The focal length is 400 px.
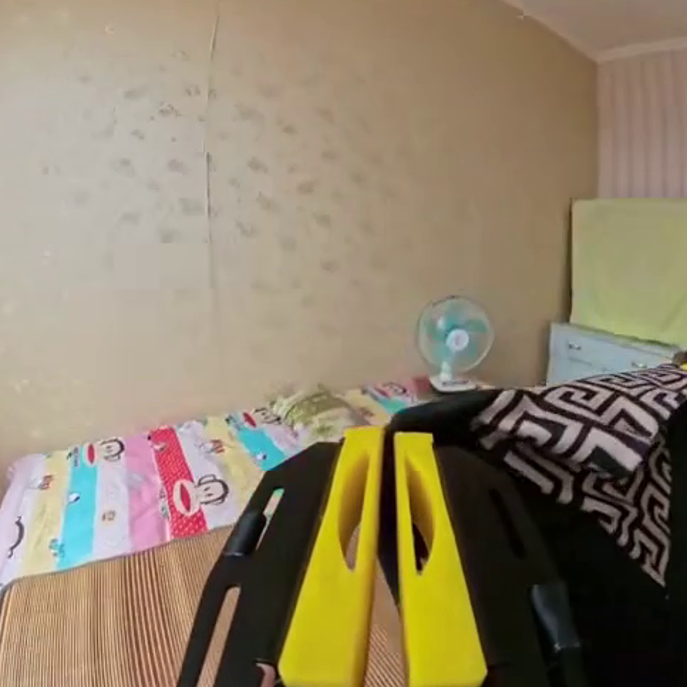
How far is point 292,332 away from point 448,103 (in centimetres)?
162.4

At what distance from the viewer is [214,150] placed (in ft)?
5.720

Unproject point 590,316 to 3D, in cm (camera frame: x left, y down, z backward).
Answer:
(-178.9, -27.5, -262.4)

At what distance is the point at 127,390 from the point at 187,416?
1.036 ft

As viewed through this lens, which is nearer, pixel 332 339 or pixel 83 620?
pixel 83 620

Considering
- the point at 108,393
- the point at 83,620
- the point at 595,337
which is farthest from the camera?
the point at 595,337

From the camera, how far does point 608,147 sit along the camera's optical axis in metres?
2.695

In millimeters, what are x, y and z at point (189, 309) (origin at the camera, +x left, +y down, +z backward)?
(705, -176, -1819)

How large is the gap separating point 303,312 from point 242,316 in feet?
1.006

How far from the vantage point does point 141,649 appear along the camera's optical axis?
659 millimetres

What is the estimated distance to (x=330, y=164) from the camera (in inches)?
77.66

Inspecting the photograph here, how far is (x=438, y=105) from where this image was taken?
84.56 inches

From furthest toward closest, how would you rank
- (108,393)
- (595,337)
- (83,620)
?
(595,337) > (108,393) > (83,620)

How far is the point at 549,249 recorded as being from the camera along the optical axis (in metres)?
2.709

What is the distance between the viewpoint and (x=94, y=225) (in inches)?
62.61

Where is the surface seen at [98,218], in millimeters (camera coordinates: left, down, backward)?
(1063, -588, -1593)

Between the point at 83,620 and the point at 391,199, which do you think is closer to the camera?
the point at 83,620

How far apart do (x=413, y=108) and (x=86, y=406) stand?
224.2 centimetres

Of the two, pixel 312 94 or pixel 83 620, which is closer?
pixel 83 620

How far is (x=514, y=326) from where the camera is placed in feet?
8.819

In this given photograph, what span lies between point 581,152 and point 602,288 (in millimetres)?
1126

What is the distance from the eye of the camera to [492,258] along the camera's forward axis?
250.6 cm

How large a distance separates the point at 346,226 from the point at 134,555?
1722 mm
